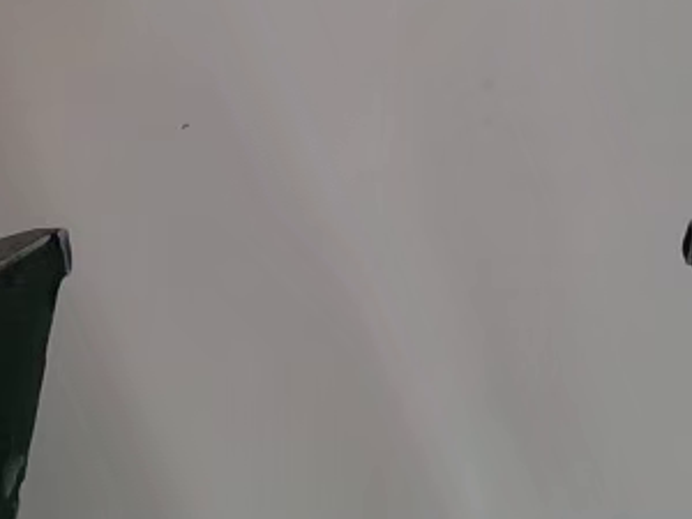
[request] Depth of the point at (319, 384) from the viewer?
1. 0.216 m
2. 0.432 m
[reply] 1
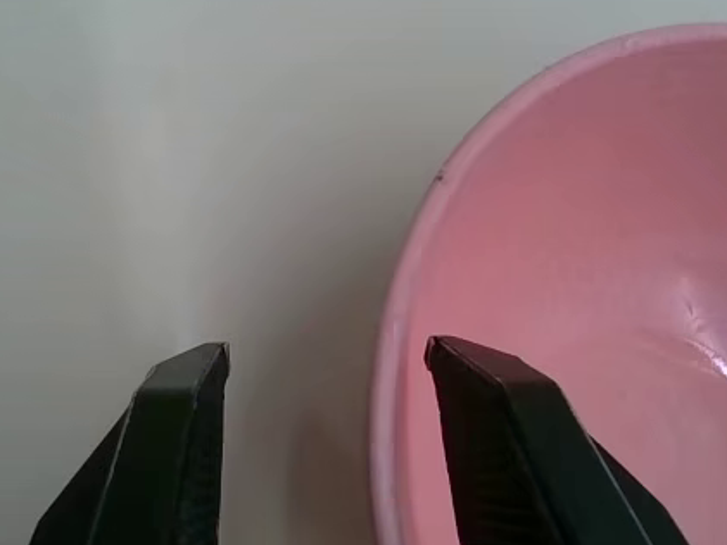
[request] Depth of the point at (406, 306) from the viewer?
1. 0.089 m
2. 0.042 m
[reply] 1
